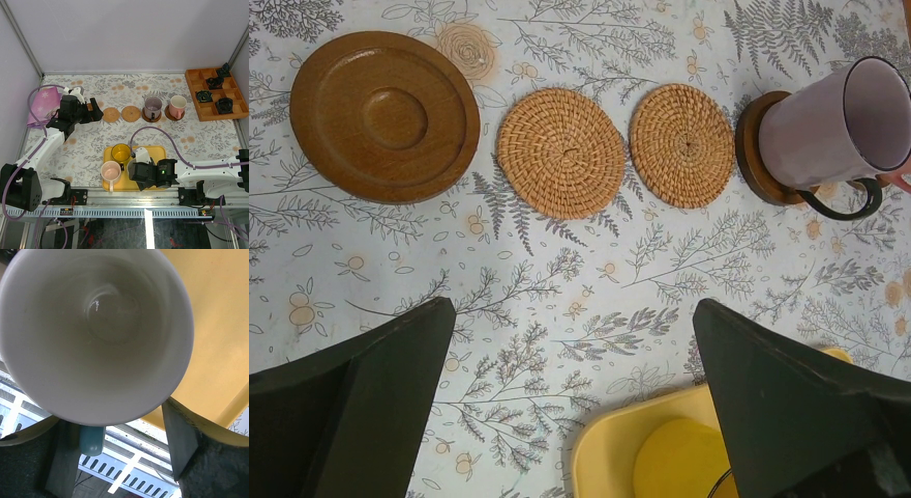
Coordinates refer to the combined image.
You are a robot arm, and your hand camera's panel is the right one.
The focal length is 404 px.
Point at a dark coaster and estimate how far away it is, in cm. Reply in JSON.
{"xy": [753, 155], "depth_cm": 36.4}
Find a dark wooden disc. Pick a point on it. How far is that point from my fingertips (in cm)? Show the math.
Where the fingertips would meet: pixel (572, 305), depth ≈ 14.9 cm
Dark wooden disc: pixel (383, 115), depth ≈ 25.4 cm
Ahead = object depth − fingertip depth = 25.4 − 14.9 = 10.5 cm
Right of the fingertips ≈ -12.3 cm
Down from the fingertips ≈ -10.8 cm
Total distance = √(ahead² + right² + down²) = √(10.5² + (-12.3)² + (-10.8)²) = 19.4 cm
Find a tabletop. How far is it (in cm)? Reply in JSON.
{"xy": [559, 312], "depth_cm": 30.0}
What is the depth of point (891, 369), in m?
0.443
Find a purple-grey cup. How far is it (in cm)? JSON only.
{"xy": [828, 124], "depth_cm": 29.9}
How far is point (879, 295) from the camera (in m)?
0.441
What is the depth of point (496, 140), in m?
0.287
